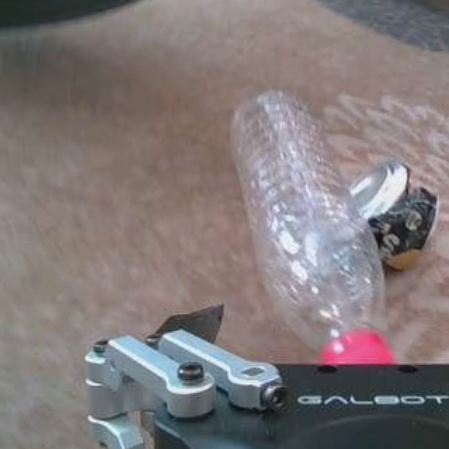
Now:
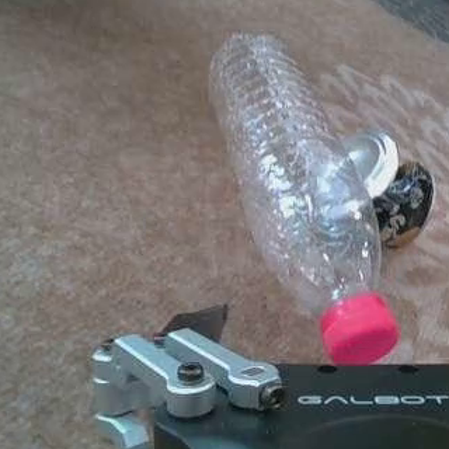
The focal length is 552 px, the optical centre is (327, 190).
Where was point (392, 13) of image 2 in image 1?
[381, 33]
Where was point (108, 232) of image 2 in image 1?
[160, 296]
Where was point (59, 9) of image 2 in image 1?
[76, 95]
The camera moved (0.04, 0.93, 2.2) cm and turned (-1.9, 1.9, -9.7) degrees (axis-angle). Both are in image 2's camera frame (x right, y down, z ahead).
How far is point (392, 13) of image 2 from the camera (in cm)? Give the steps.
Match in image 1: (381, 33)
Lens distortion: small
With the camera's turn undone = (381, 33) rotated by (1.9, -1.9, 9.7) degrees = (390, 24)
Shift in y = 24 - 13 = 11 px
Pixels from centre = 24 - 190 = -166 px
Depth = (focal length · move down - pixels from centre · move ahead) / shift = (552 · 0.93 - (-166) · 2.2) / 11 = (513.36 - (-365.2)) / 11 = 878.56 / 11 = 79.9 cm
